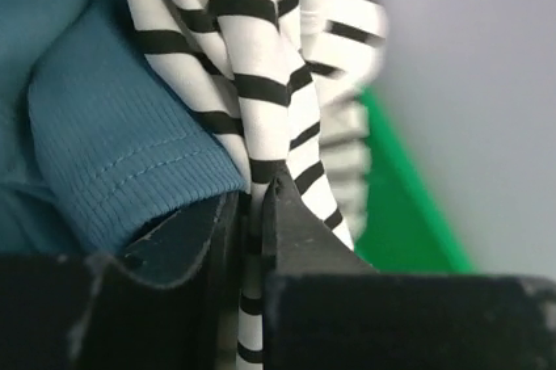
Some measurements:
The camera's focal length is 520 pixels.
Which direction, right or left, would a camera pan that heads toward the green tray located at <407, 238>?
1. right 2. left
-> 1
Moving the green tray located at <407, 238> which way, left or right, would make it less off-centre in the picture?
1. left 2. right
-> 1
